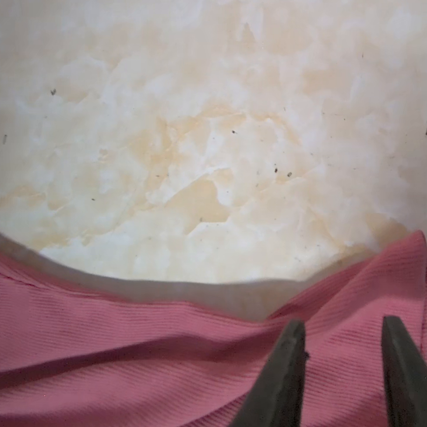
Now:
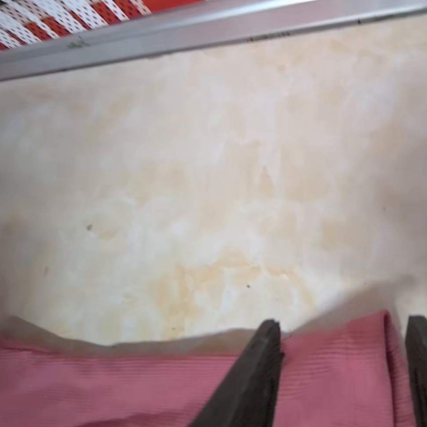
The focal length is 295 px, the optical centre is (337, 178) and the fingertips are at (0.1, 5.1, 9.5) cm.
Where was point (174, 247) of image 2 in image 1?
[154, 103]
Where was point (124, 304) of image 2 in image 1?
[101, 159]
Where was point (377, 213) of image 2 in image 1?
[356, 60]
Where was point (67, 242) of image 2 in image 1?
[27, 108]
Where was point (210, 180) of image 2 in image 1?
[189, 39]
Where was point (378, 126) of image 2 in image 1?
out of view
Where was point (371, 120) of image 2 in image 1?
out of view
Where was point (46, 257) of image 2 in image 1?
[2, 125]
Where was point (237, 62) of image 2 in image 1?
out of view
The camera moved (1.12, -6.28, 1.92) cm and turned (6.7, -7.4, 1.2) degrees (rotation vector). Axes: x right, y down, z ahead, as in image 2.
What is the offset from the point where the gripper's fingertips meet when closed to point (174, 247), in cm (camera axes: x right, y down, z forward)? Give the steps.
In image 1: (154, 103)
Lens distortion: small, but non-square pixels can throw off triangulation
Depth by eye ≈ 19.6 cm
Right of the camera ≈ -10.8 cm
Down from the camera ≈ 4.2 cm
From the fingertips = (right, down, depth) − fingertips = (-10.8, 4.2, 19.6) − (0.1, 5.1, 9.5) = (-10.9, -0.9, 10.1) cm
Between the fingers? no
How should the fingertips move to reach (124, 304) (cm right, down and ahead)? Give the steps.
In image 1: (101, 159)
Lens distortion: small, but non-square pixels can throw off triangulation
Depth by eye ≈ 19.6 cm
Right of the camera ≈ -14.2 cm
Down from the camera ≈ 7.8 cm
From the fingertips = (right, down, depth) − fingertips = (-14.2, 7.8, 19.6) − (0.1, 5.1, 9.5) = (-14.3, 2.7, 10.1) cm
Between the fingers? no
